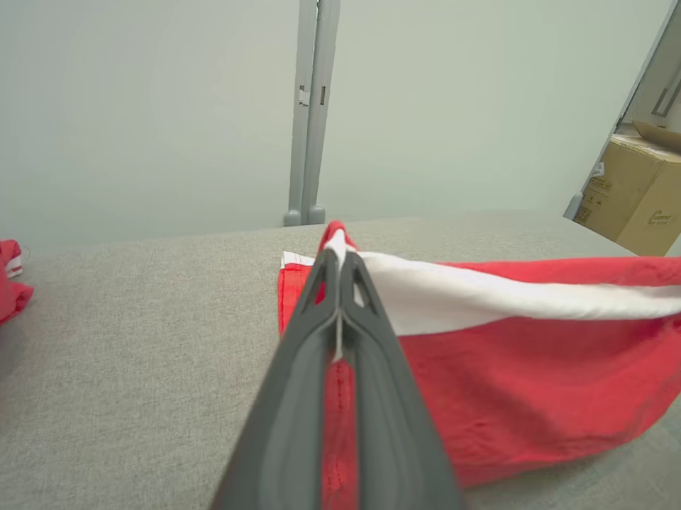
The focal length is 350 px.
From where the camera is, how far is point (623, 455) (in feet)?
0.763

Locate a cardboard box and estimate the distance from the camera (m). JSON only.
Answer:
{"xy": [650, 195], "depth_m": 0.945}

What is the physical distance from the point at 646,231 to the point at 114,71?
1.365 metres

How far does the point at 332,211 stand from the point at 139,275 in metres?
0.520

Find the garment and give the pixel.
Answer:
(511, 382)

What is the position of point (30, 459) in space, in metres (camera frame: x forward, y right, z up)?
(0.172, -0.166, -0.110)

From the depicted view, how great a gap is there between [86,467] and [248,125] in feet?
1.704

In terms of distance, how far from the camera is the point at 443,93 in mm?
716

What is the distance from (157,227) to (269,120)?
268 mm

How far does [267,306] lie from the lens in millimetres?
292

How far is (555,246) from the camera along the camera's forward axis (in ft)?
1.556

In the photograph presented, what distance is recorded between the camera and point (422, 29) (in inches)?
24.49

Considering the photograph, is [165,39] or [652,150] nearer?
[165,39]

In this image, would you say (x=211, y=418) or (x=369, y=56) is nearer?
(x=211, y=418)

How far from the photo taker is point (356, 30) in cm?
57.7

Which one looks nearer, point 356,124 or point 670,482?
point 670,482

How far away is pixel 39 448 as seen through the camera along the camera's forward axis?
0.176m

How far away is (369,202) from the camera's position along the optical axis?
812mm

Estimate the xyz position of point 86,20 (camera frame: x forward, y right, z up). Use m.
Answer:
(0.379, -0.305, 0.282)
